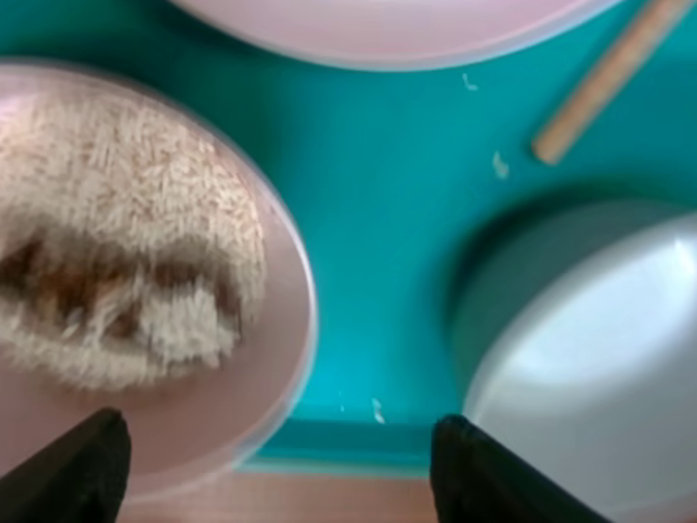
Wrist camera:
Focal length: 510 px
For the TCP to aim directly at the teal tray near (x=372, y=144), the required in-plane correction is 0.03 meters right and 0.04 meters up.
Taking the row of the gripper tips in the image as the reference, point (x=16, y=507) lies below it.
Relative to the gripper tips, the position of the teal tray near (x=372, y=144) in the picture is higher.
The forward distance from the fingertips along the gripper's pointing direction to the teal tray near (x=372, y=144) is 0.08 meters.
